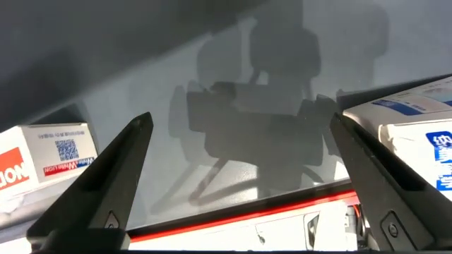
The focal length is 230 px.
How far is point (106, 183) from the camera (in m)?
0.083
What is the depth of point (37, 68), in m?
0.217
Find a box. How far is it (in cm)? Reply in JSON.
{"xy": [47, 152], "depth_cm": 17.2}
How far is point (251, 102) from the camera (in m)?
0.168
